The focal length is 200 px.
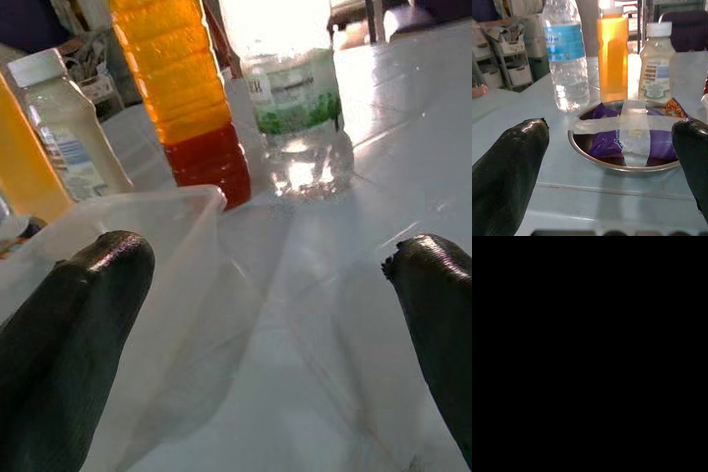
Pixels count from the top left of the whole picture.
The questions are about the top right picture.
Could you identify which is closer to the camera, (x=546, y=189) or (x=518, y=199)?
(x=518, y=199)

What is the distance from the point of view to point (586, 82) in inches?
14.48

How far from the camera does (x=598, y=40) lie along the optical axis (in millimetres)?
333

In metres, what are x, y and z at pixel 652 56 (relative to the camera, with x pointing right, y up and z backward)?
(0.101, 0.098, -0.317)

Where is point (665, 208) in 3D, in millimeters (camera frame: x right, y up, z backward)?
(70, -84, -183)

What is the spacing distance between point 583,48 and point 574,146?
196mm

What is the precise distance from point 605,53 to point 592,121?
133mm

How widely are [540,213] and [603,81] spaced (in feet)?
0.774

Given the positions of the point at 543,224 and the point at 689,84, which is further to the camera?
the point at 689,84

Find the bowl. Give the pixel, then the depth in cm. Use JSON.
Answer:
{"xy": [628, 143], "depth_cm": 22.2}

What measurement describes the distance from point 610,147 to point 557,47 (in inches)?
7.39

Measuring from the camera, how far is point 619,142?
22.5 cm

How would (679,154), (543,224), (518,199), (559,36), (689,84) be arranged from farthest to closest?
(689,84) → (559,36) → (543,224) → (679,154) → (518,199)

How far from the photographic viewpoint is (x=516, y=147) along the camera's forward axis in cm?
7.0

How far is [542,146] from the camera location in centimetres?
9.2

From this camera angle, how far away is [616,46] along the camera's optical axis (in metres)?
0.323

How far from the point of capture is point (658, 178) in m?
0.211

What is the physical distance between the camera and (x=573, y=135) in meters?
0.239
